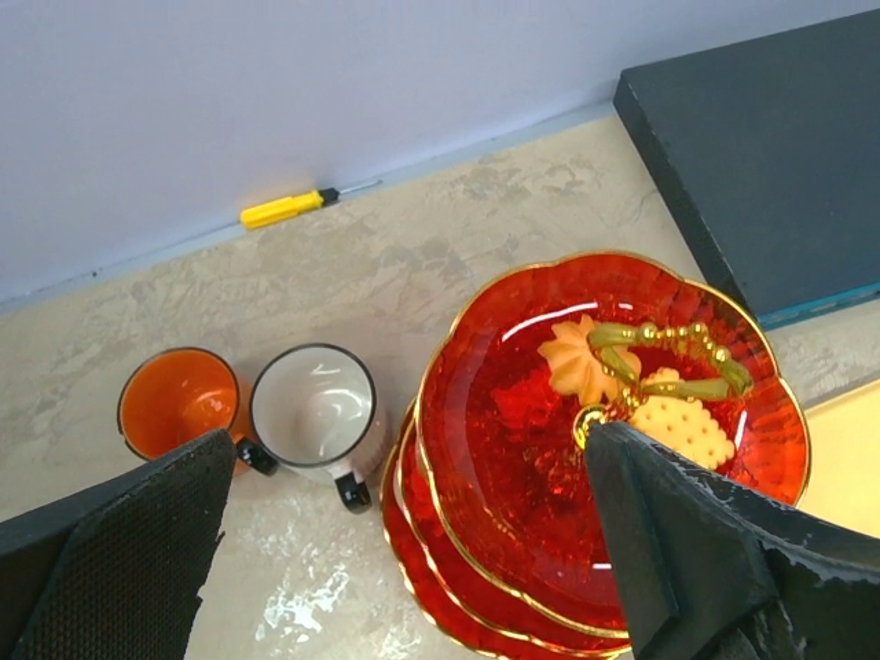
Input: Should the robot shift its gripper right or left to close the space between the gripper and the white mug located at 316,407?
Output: left
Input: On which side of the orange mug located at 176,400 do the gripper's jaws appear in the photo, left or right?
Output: right
